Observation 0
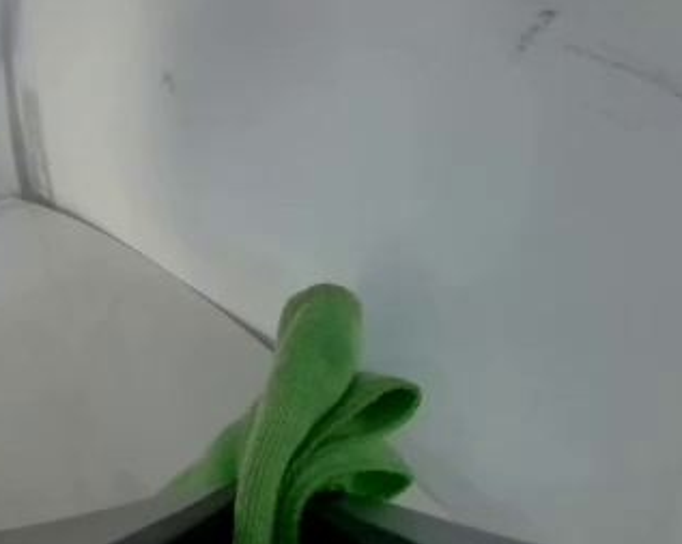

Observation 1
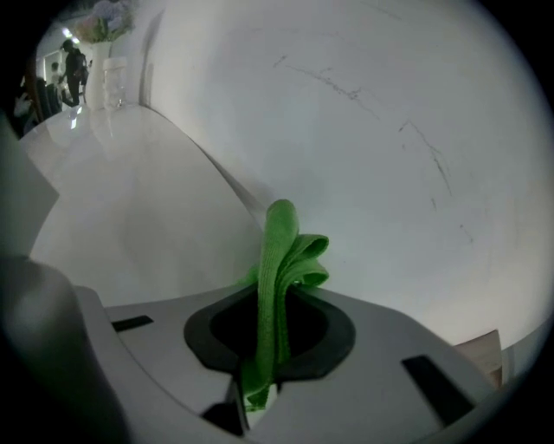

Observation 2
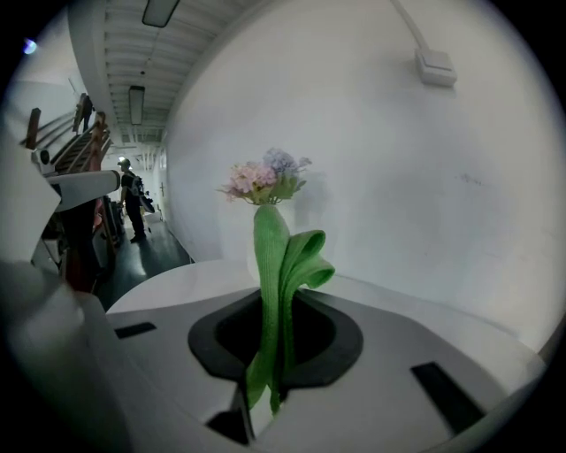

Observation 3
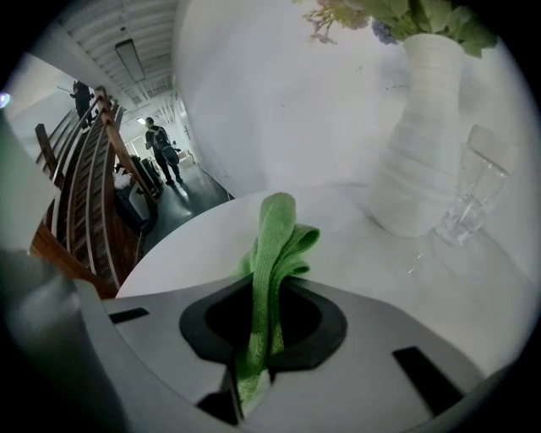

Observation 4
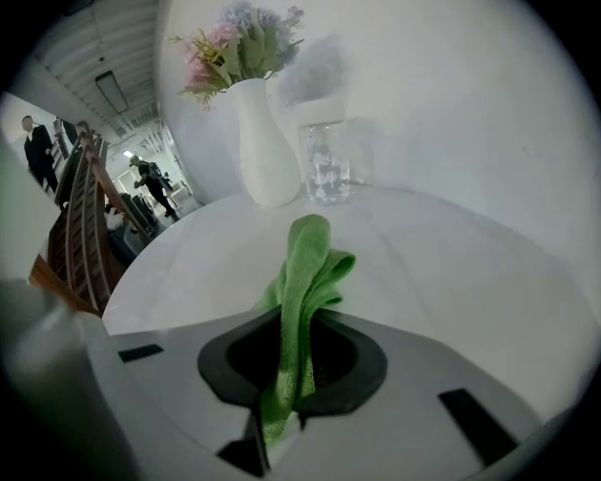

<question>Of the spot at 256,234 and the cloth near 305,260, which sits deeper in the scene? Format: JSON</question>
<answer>{"result": "spot at 256,234"}</answer>
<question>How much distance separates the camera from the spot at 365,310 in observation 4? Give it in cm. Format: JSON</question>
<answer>{"result_cm": 10.6}</answer>
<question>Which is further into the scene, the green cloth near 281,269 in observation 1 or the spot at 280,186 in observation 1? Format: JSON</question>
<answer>{"result": "spot at 280,186 in observation 1"}</answer>
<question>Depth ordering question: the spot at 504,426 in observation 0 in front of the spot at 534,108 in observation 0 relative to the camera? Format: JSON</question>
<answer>{"result": false}</answer>
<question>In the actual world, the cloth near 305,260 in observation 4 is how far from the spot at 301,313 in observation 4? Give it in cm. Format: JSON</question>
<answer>{"result_cm": 3.8}</answer>
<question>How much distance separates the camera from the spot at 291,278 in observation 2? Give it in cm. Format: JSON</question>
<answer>{"result_cm": 9.7}</answer>
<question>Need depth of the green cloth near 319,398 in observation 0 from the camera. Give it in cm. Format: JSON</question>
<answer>{"result_cm": 9.6}</answer>
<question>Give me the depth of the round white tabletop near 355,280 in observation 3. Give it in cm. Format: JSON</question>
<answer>{"result_cm": 9.7}</answer>
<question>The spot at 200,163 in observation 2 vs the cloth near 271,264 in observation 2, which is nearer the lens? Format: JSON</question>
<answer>{"result": "cloth near 271,264 in observation 2"}</answer>
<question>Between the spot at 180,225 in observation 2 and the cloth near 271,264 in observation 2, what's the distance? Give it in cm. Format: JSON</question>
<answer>{"result_cm": 200.7}</answer>
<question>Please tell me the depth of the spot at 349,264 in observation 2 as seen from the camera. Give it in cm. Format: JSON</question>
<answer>{"result_cm": 34.7}</answer>
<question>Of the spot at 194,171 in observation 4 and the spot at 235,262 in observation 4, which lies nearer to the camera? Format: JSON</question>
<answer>{"result": "spot at 235,262 in observation 4"}</answer>
